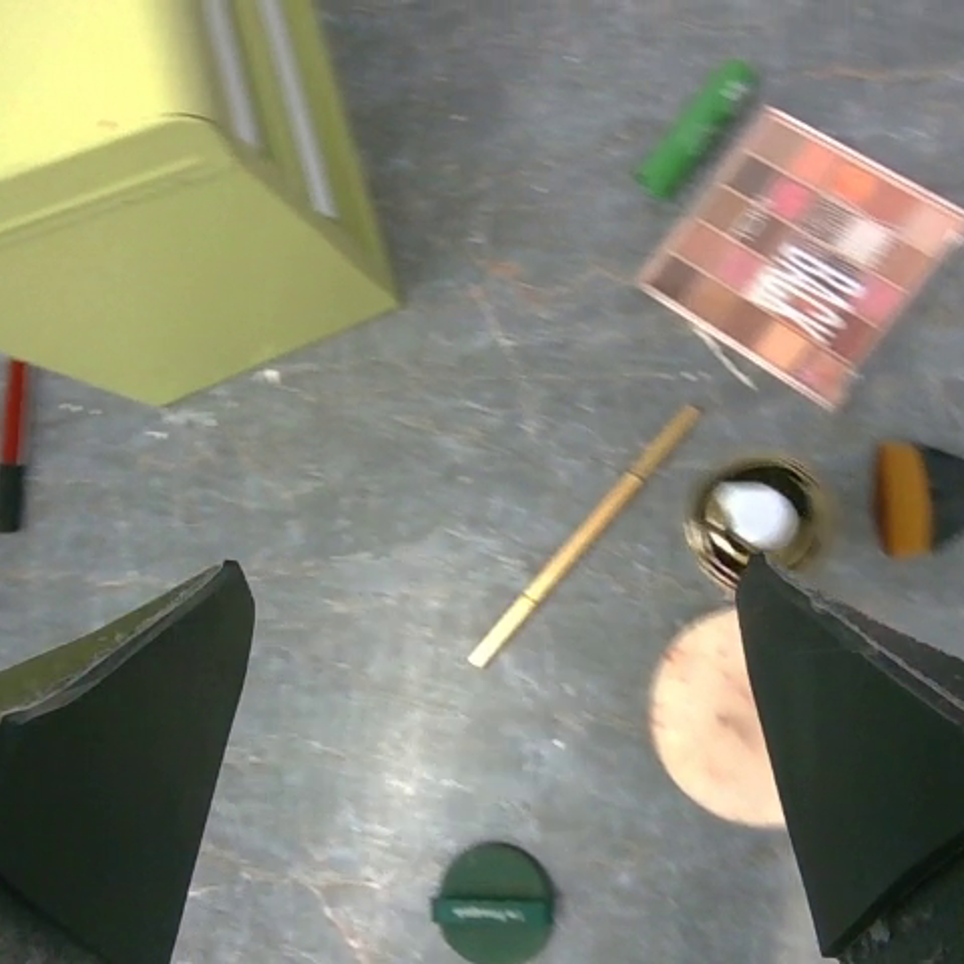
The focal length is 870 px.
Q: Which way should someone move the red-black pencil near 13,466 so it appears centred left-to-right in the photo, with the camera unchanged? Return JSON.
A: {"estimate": "right"}
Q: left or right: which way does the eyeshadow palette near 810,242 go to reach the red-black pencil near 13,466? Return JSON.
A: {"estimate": "left"}
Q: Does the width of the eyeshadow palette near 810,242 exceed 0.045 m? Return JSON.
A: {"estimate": true}
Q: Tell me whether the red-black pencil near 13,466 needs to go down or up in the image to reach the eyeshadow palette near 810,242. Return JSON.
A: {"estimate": "up"}
